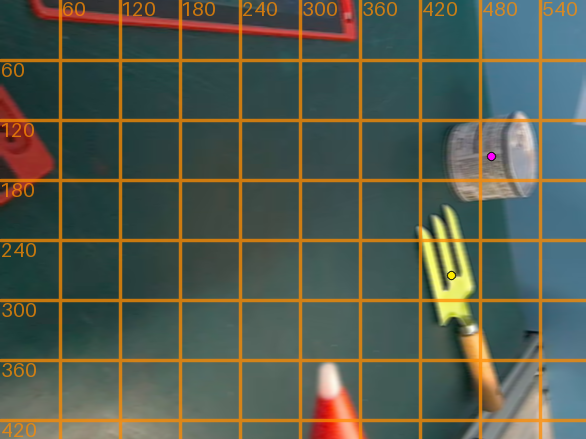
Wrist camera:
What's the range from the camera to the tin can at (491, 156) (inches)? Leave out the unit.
17.1
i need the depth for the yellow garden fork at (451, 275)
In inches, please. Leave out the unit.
18.0
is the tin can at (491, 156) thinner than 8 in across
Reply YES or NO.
YES
